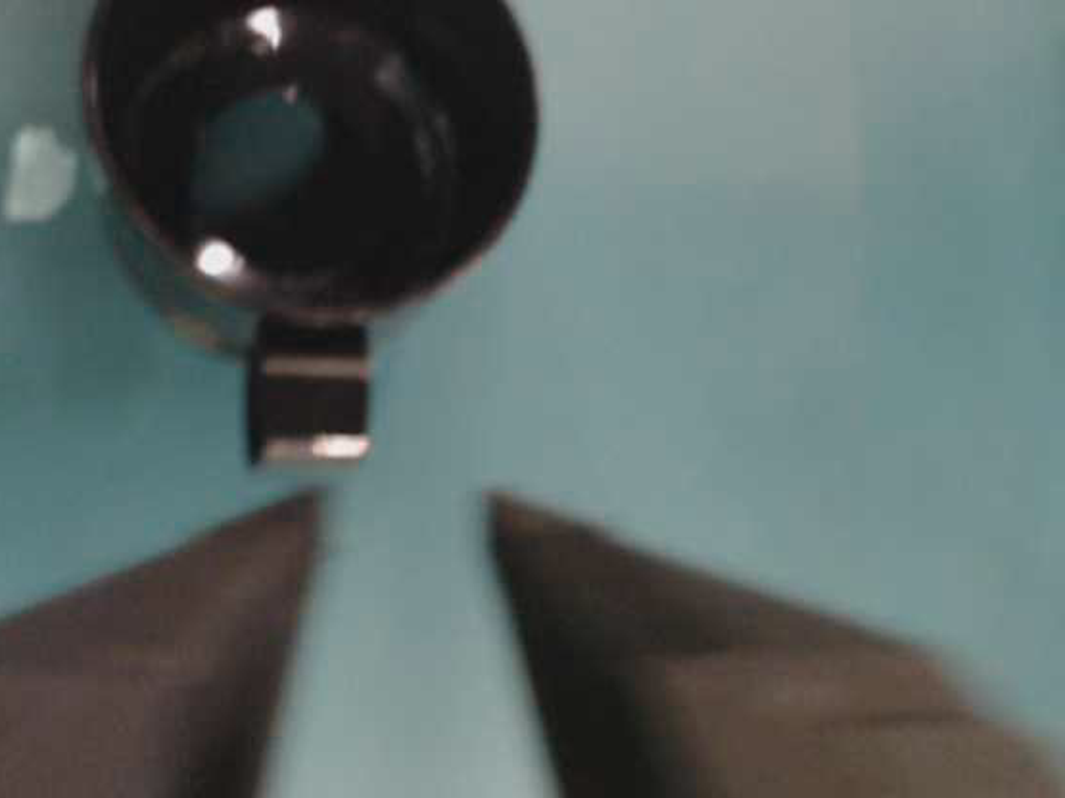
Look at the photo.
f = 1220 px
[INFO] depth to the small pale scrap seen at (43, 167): 9in
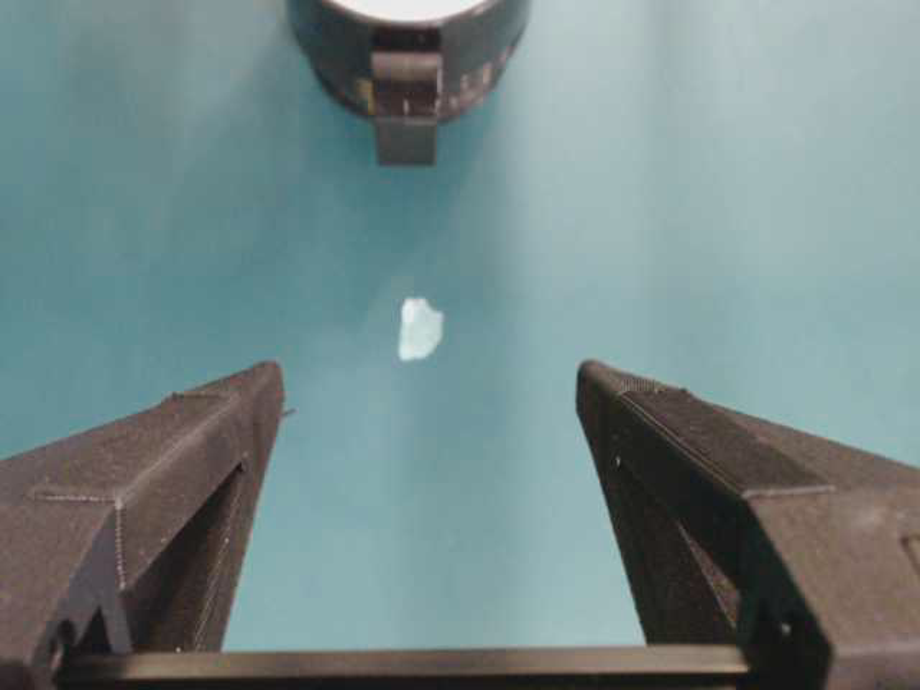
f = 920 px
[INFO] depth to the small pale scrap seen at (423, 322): 10in
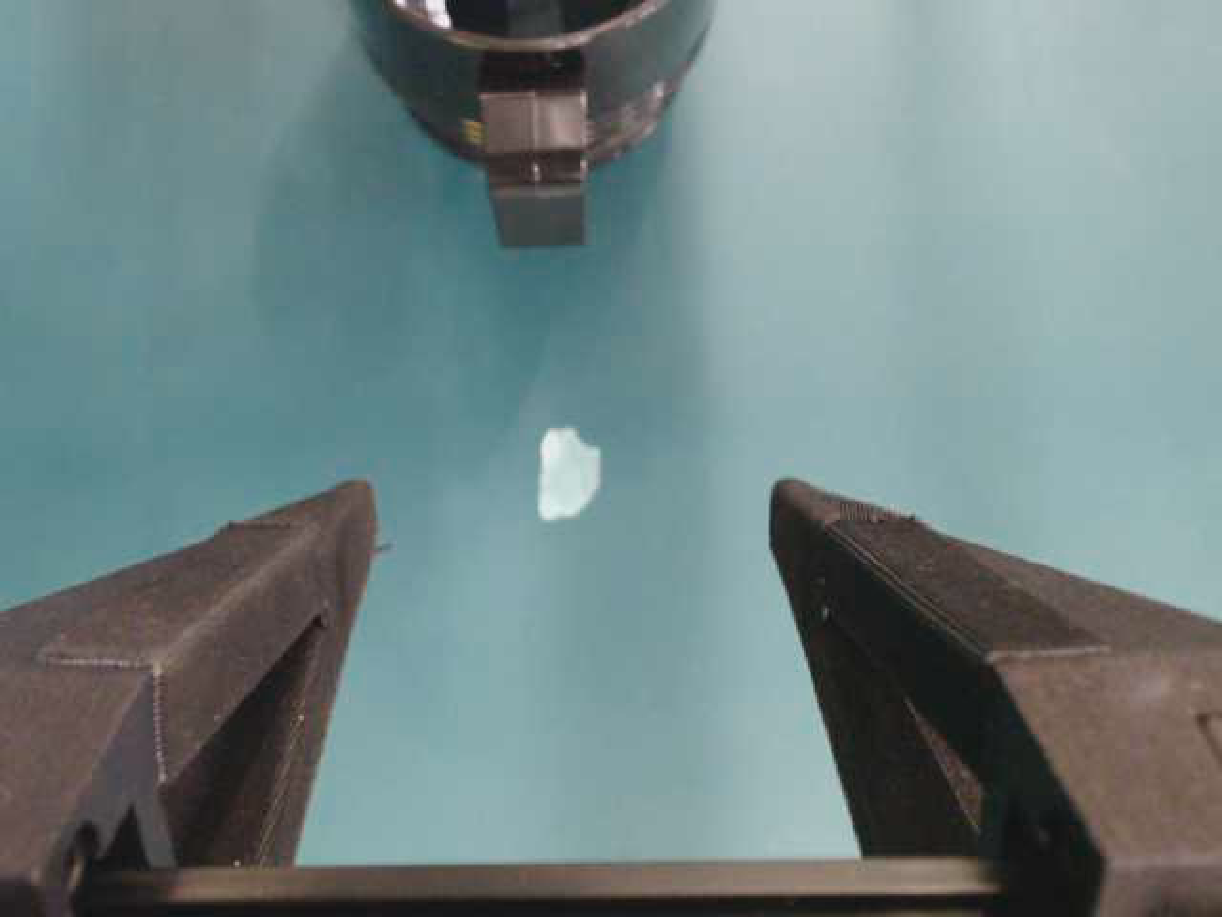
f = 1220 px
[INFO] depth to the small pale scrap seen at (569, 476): 10in
